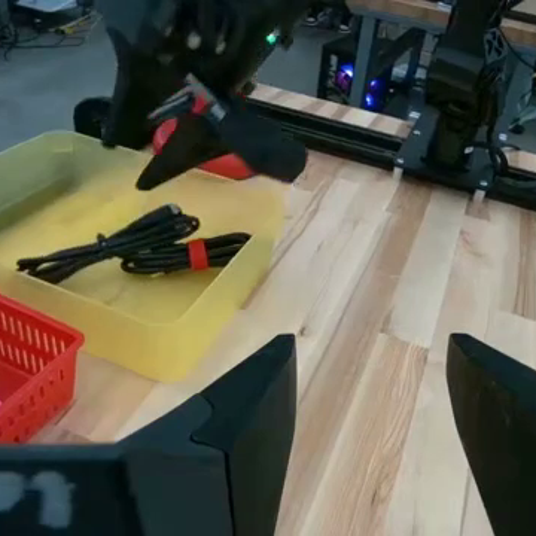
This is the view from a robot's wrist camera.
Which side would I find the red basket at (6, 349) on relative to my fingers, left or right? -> left
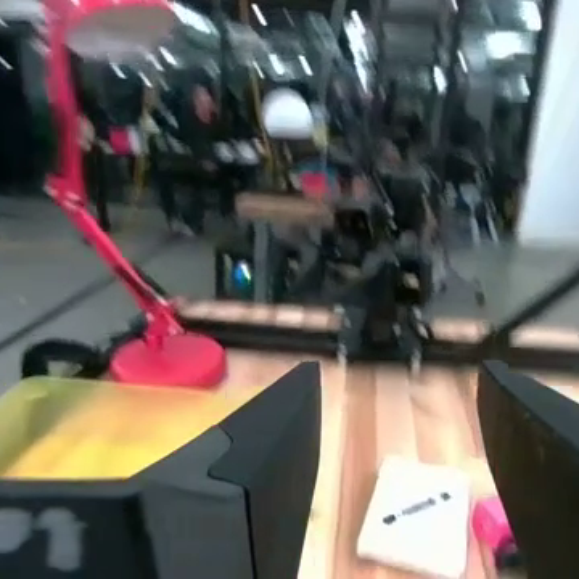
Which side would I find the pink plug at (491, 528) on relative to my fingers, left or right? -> right
